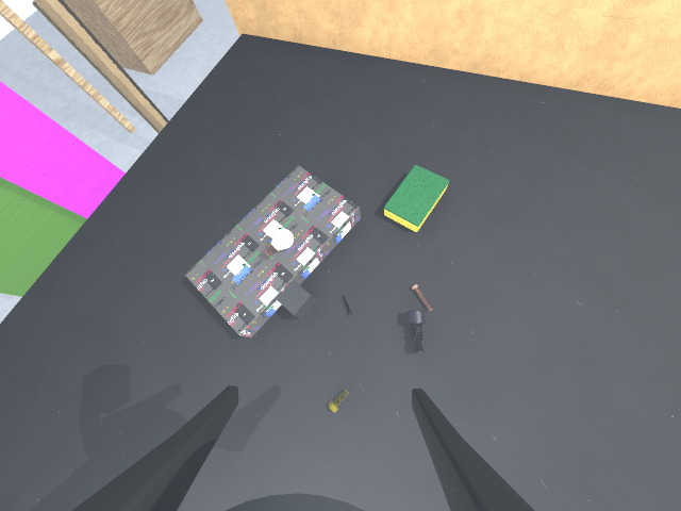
Prompt: How far is the spot at pixel (640, 266) from where the picture was taken? Tell me briefly.
Response: Around 352mm.

Prompt: The spot at pixel (598, 456) is how far from the camera? Tell me briefly.
Response: Roughly 289mm.

Prompt: What depth would a depth sensor at the camera report for the sponge at (415, 197)? Answer in a sentence.
Response: I'd say 404mm.

Prompt: The spot at pixel (548, 36) to the spot at pixel (70, 151), how far? Tell me briefly.
Response: 1685mm or so.

Prompt: How far off is the box at (261, 276) from whoever took this picture? Tell me briefly.
Response: Roughly 377mm.

Prompt: how far away is the bolt at (337, 401) from the cube at (296, 299)
Tell me briefly.
Response: About 139mm.

Prompt: Report the depth value at the bolt at (337, 401). Tell me briefly.
Response: Approximately 332mm.

Prompt: What distance separates the bulb at (280, 241) from the camera? Tell me briefly.
Response: Depth: 364mm.

